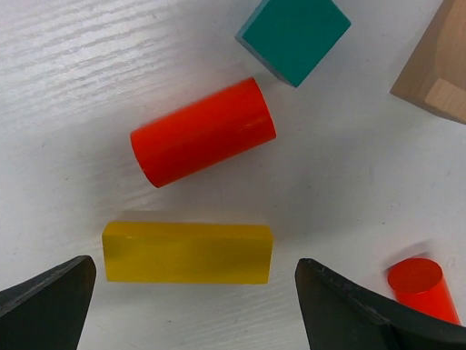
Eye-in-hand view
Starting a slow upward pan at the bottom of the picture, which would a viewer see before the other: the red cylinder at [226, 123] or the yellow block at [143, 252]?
The yellow block.
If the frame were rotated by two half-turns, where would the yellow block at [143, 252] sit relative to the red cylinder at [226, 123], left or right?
Left.
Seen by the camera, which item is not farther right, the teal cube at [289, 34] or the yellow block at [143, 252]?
The yellow block.
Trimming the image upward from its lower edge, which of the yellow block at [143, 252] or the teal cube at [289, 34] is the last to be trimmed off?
The teal cube.
